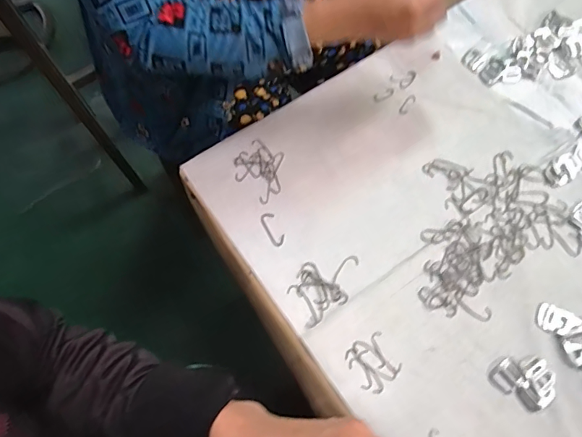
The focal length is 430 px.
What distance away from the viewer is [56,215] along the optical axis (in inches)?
58.54

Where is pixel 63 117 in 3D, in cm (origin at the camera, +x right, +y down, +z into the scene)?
(-79.8, -35.5, 154.6)

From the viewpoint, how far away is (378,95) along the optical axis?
0.570m

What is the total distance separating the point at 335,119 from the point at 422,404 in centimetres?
34.6

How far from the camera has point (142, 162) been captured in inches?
60.52

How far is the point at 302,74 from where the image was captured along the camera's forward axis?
74.7cm

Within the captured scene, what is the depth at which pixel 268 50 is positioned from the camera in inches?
17.68

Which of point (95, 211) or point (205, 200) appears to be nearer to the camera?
point (205, 200)

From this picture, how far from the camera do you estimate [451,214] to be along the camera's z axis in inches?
19.53

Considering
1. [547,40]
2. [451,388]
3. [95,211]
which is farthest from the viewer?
[95,211]

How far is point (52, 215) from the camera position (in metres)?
1.491

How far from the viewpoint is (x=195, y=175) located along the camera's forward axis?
21.00 inches

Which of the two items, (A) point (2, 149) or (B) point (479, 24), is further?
(A) point (2, 149)

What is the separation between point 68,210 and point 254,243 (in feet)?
4.021

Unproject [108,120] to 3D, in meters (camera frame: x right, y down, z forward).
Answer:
(-0.656, -0.352, 1.574)

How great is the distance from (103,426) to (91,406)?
0.017m

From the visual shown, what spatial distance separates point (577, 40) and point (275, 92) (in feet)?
1.451

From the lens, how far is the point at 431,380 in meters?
0.427

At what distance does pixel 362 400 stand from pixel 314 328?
82 millimetres

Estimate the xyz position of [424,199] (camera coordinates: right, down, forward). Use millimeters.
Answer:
(158, -23, 507)

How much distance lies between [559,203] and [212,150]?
16.68 inches

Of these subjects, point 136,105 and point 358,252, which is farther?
point 136,105

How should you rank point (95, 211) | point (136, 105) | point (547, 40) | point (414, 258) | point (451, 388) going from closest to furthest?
point (451, 388)
point (414, 258)
point (547, 40)
point (136, 105)
point (95, 211)
